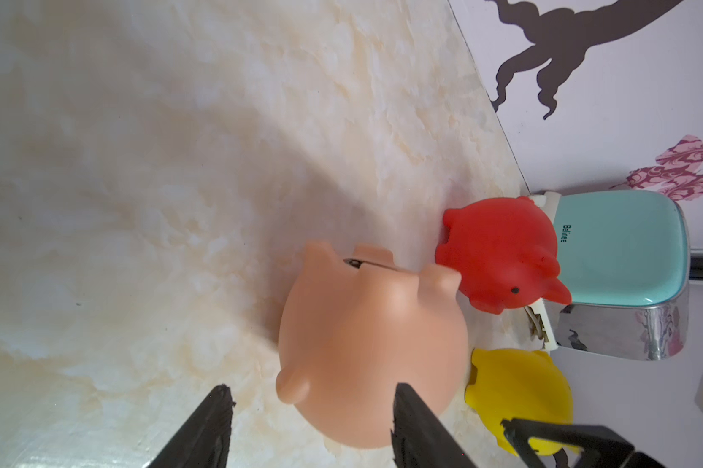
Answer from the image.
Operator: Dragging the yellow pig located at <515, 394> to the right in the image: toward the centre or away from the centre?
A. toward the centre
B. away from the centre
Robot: B
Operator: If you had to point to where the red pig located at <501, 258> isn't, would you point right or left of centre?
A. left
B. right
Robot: A
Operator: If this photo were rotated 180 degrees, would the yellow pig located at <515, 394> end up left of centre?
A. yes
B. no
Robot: A
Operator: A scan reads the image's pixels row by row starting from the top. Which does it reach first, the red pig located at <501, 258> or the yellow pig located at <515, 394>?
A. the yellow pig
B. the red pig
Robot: B
